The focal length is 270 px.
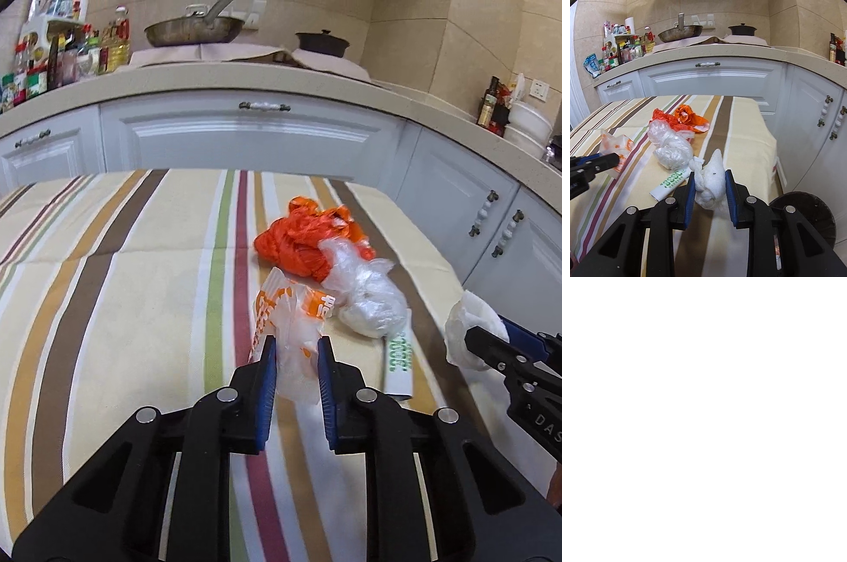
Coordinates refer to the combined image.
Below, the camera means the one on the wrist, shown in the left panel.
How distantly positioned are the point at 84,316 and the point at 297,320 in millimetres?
166

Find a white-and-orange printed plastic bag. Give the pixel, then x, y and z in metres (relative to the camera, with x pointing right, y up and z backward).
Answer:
[287, 320], at (0.003, -0.021, -0.139)

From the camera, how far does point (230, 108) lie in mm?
506

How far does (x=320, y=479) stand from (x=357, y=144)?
2.456ft

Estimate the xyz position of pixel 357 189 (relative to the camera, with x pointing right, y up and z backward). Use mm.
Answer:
(121, 147, -399)

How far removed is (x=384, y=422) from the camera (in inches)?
2.51

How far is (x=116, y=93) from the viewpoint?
1.265 feet

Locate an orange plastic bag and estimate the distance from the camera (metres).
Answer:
(302, 242), 0.200 metres

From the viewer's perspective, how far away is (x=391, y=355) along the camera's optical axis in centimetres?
17.0

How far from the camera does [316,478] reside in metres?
0.115

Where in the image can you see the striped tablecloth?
(103, 281)

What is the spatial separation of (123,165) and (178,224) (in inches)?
17.39

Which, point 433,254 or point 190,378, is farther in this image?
point 433,254

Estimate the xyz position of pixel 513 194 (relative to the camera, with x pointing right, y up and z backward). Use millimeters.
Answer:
(463, 177, -363)

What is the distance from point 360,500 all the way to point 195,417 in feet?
0.366

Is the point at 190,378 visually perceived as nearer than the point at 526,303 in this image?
Yes

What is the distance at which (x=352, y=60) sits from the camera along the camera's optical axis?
88.1 cm

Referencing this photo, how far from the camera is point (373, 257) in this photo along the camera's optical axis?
0.679 ft

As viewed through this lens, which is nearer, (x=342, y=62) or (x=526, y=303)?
(x=526, y=303)

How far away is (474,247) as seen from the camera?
1.601ft
